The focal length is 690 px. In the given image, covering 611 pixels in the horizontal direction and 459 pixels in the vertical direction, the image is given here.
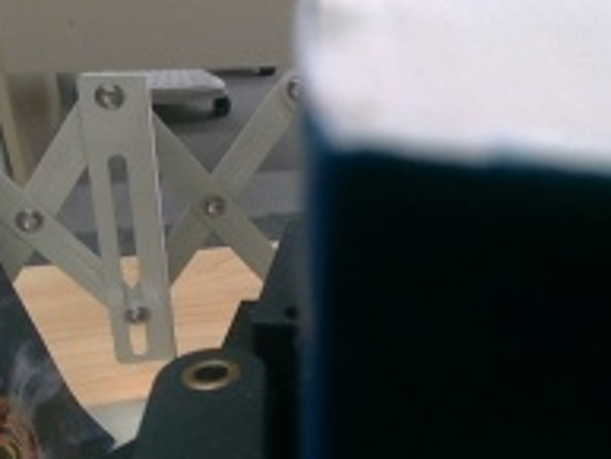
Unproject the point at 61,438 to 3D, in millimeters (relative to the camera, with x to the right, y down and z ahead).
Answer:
(-93, 80, 275)

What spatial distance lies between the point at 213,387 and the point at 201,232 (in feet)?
0.696

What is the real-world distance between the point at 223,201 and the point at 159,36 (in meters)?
1.232

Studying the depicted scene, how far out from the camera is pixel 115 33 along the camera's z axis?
1.413 metres

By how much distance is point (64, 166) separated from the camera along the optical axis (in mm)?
264

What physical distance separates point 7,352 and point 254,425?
0.201 metres

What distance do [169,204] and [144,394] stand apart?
0.100 metres

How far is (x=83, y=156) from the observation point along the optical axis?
0.262 metres

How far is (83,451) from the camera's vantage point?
285mm

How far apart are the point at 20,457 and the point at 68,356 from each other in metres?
0.100

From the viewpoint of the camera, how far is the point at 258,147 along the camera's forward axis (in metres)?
0.275

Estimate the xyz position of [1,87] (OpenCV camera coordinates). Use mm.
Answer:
(-591, -280, 1416)

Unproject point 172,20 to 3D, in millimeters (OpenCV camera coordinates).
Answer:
(-263, -420, 1413)

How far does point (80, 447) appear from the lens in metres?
0.284

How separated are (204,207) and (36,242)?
0.064 metres

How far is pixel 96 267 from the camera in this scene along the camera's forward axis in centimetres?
28.7

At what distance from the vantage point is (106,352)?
34.9 cm

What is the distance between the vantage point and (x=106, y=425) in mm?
311
